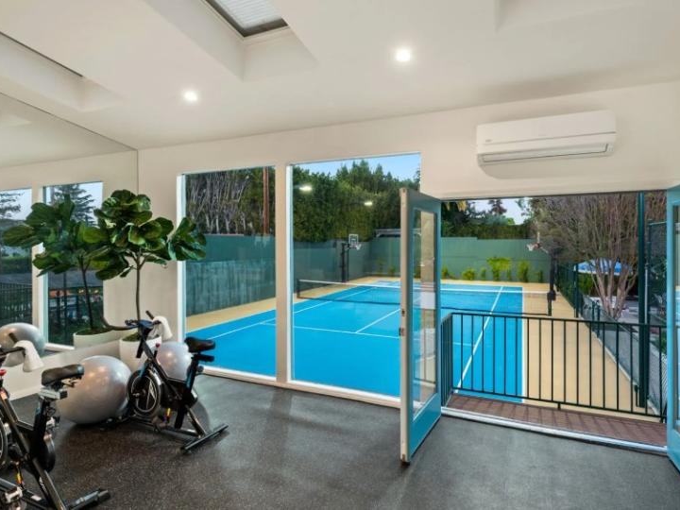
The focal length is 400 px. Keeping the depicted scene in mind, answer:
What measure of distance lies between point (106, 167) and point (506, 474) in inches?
209

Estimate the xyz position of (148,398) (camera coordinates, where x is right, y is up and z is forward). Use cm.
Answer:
(-159, -119, 332)

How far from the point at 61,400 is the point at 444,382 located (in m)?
3.42

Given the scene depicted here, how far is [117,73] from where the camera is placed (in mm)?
3118

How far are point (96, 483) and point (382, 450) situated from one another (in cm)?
193

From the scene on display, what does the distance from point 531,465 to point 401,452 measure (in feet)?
2.98

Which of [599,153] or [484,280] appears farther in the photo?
[484,280]

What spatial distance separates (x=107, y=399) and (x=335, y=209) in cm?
276

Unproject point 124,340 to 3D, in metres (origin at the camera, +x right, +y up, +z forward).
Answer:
(-2.32, -0.92, 4.29)

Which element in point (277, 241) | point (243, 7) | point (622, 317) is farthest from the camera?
point (622, 317)

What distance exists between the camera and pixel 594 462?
2.82m

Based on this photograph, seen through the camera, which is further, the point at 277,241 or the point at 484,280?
the point at 484,280

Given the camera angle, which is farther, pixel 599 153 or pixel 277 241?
pixel 277 241

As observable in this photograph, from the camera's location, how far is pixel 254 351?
15.7 feet

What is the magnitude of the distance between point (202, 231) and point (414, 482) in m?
3.69

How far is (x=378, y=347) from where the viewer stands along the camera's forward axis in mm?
4537

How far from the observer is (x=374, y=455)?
9.52 ft

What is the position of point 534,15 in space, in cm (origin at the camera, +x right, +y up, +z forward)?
(113, 139, 231)

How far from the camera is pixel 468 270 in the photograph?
7300 millimetres

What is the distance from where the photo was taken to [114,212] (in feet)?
13.5

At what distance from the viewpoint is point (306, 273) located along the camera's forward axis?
14.7ft

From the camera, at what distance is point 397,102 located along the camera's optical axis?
346 centimetres

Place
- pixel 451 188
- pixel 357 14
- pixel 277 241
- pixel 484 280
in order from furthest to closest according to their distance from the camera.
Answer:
pixel 484 280
pixel 277 241
pixel 451 188
pixel 357 14
